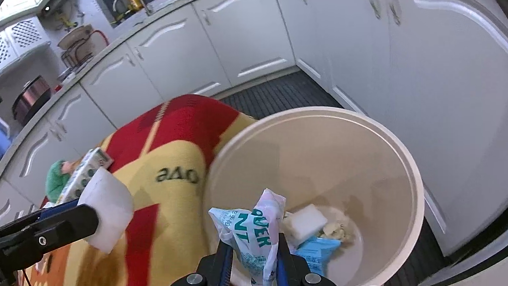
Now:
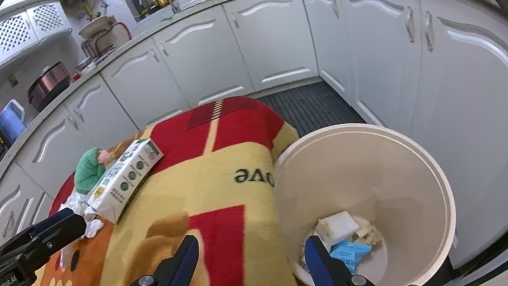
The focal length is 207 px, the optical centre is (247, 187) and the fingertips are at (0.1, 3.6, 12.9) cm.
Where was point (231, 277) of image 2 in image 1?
[141, 274]
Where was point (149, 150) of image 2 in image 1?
[98, 158]
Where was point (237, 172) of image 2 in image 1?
[160, 171]
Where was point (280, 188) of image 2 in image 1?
[222, 183]
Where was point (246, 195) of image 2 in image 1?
[162, 194]
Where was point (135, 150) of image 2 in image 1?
[87, 159]
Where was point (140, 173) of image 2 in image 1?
[91, 180]
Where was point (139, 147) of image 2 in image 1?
[90, 156]
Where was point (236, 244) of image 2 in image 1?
[148, 243]
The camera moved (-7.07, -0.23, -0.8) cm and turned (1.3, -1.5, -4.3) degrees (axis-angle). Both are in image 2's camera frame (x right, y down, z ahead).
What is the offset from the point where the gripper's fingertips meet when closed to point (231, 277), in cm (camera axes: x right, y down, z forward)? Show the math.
Same point in image 1: (141, 274)
Lens distortion: too large to triangulate
Estimated depth ≈ 14.1 cm
Right of the camera ≈ -1.2 cm
Down from the camera ≈ 6.5 cm
From the fingertips = (right, down, depth) - fingertips = (-1.2, 6.5, 14.1) - (0.1, 3.6, 12.9) = (-1.3, 2.9, 1.2) cm
Between the fingers? no
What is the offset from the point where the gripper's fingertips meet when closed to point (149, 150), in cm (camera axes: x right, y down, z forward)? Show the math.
Same point in image 1: (98, 158)
Lens distortion: too large to triangulate
Estimated depth ≈ 24.8 cm
Right of the camera ≈ -13.0 cm
Down from the camera ≈ -4.9 cm
From the fingertips = (right, down, depth) - fingertips = (-13.0, -4.9, 24.8) - (0.1, 3.6, 12.9) = (-13.1, -8.5, 11.9) cm
Between the fingers? no
